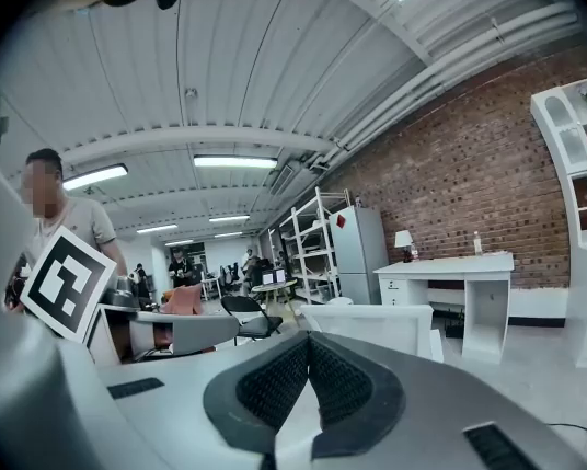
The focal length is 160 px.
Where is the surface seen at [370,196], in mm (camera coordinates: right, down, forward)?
(1175, -609, 2354)

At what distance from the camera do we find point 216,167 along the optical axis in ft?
9.752

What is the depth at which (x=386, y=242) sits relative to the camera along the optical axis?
2147mm

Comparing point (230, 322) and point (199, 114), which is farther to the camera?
point (199, 114)

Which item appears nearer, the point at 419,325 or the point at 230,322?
the point at 230,322

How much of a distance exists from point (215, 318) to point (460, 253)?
2140 mm

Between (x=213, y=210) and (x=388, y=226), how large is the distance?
474.9 centimetres

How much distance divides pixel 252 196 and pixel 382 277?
155.48 inches

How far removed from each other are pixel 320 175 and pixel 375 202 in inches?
54.79

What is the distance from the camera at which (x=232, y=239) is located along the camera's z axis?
205.57 inches

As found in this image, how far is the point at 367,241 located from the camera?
192.4cm

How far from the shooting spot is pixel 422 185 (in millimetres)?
1600

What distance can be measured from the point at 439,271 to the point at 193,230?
5894 millimetres

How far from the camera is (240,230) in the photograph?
5337 mm

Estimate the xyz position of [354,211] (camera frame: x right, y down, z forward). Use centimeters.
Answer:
(73.6, -28.9, 192.1)

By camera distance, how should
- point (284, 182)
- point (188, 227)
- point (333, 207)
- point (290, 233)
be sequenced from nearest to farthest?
point (333, 207) < point (284, 182) < point (290, 233) < point (188, 227)

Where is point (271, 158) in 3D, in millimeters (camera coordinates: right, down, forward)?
(-358, -1194, 2476)

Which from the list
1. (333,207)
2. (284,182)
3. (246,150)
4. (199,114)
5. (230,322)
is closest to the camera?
(230,322)

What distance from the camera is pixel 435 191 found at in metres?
1.460

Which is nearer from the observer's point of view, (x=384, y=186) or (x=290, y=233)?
(x=384, y=186)

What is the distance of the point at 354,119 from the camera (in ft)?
7.193

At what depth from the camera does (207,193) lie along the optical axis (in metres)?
3.721

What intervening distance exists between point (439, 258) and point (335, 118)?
238.0cm
